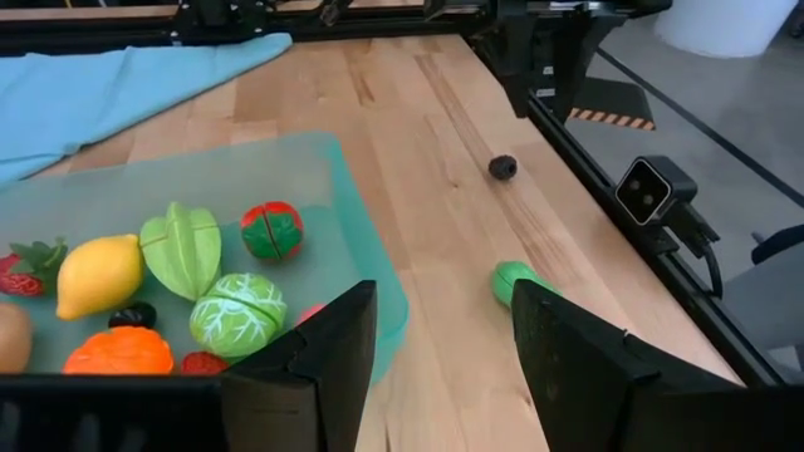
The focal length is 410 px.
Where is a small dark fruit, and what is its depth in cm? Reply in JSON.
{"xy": [138, 314], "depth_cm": 24.9}
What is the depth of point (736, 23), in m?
2.663
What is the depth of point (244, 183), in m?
0.318
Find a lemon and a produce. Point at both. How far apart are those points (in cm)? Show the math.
Lemon: pixel (102, 271), depth ~ 25.2 cm
Produce: pixel (180, 236), depth ~ 26.7 cm
Offset in the image plane ~ 4.6 cm
Depth offset = 26.7 - 25.2 = 1.5 cm
Distance = sqrt(offset in the image plane**2 + depth offset**2) = sqrt(4.6**2 + 1.5**2) = 4.8 cm
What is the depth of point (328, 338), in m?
0.072
